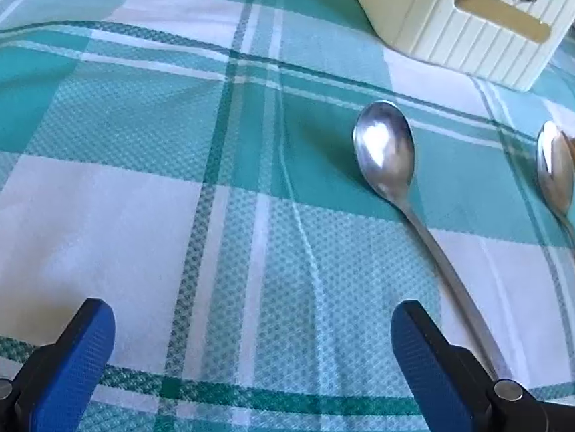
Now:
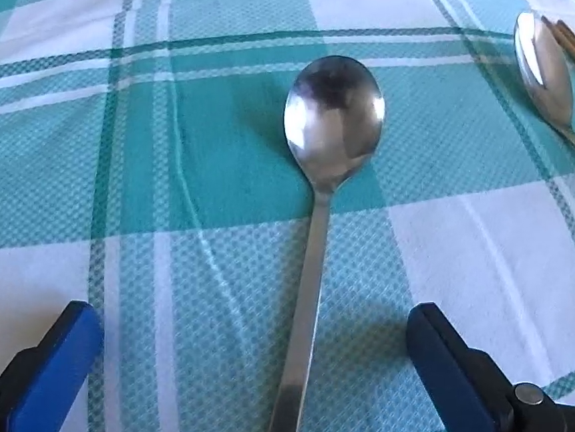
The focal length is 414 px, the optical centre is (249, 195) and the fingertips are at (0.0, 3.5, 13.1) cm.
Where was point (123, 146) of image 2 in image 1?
[238, 124]
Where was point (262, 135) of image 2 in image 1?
[345, 152]
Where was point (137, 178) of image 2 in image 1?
[248, 150]
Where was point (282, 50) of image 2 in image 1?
[365, 97]
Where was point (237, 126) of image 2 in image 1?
[327, 140]
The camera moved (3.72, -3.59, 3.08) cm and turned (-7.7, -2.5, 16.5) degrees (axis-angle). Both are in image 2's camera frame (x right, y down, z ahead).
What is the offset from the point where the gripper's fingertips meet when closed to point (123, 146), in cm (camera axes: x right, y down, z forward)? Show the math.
In image 1: (238, 124)
Lens distortion: small
Corrected for the turn = (238, 124) rotated by (7.7, 2.5, -16.5) degrees = (227, 70)
Disparity in x = 227 - 123 = 104 px
Pixels from centre = 227 - 249 = -22 px
Depth = (focal length × move right - pixels from centre × move ahead) / disparity = (414 × 3.72 - (-22) × 3.08) / 104 = (1540.08 - (-67.76)) / 104 = 1607.84 / 104 = 15.5 cm
Right of the camera ≈ -4.9 cm
Down from the camera ≈ -1.9 cm
Offset = (right, down, depth) - fingertips = (-4.9, -1.9, 15.5) - (0.0, 3.5, 13.1) = (-4.9, -5.4, 2.4) cm
Between the fingers? no
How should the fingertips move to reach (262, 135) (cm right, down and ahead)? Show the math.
In image 1: (345, 152)
Lens distortion: small
Corrected for the turn = (345, 152) rotated by (7.7, 2.5, -16.5) degrees = (342, 65)
Disparity in x = 342 - 262 = 80 px
Pixels from centre = 342 - 249 = 93 px
Depth = (focal length × move right - pixels from centre × move ahead) / disparity = (414 × 3.72 - 93 × 3.08) / 80 = (1540.08 - 286.44) / 80 = 1253.64 / 80 = 15.7 cm
Right of the camera = (x - centre x) × depth / focal length = (262 - 249) × 15.7 / 414 = 0.5 cm
Down from the camera = (y - centre y) × depth / focal length = (135 - 195) × 15.7 / 414 = -2.3 cm
Offset = (right, down, depth) - fingertips = (0.5, -2.3, 15.7) - (0.0, 3.5, 13.1) = (0.5, -5.8, 2.6) cm
Between the fingers? no
